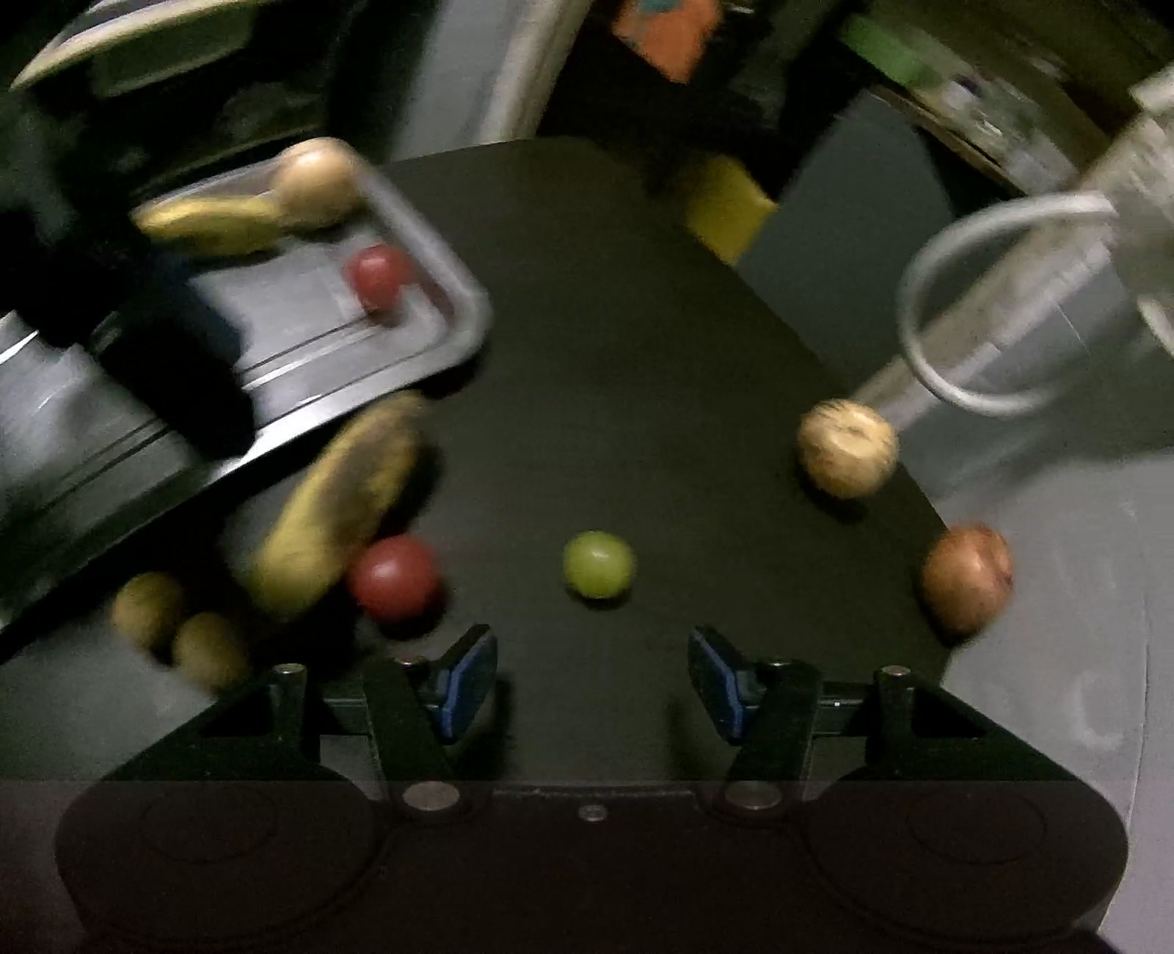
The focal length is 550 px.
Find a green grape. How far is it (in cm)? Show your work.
Location: (599, 563)
Endpoints: (562, 567), (636, 567)
Apparent span = 636 - 562 = 74 px
Real span ≈ 2.8 cm
Depth = focal length × real span / apparent span = 550 × 2.8 / 74 = 20.8 cm
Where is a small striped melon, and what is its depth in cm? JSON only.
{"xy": [848, 448], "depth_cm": 26.0}
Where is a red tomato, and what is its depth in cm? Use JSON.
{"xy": [395, 577], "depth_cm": 16.8}
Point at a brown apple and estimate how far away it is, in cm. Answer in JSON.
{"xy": [965, 577], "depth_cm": 25.6}
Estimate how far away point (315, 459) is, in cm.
19.9
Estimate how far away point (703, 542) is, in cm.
25.0
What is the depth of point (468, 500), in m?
0.217
